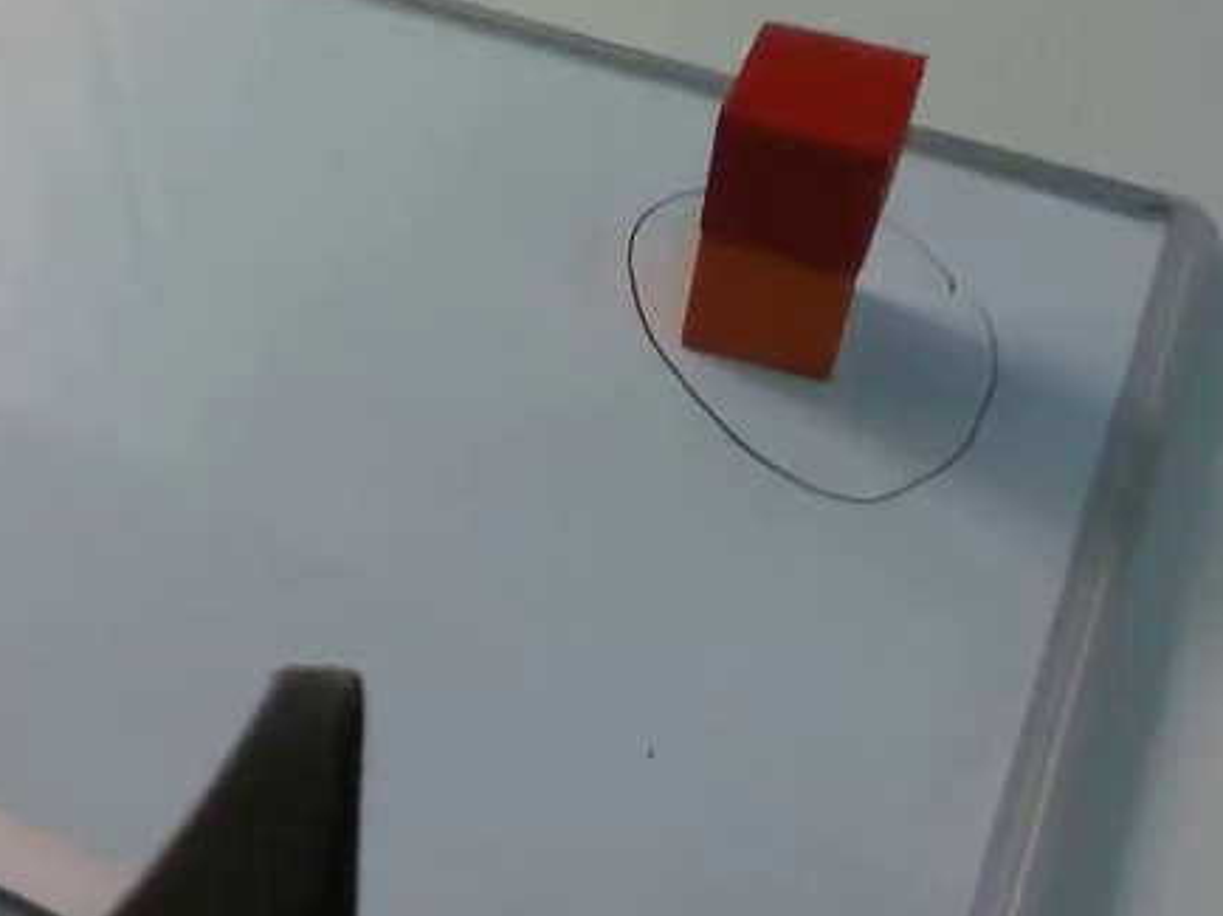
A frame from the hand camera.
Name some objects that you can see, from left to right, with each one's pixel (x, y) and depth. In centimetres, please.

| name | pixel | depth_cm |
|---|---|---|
| orange cube | [750, 305] | 53.5 |
| red cube | [812, 128] | 48.3 |

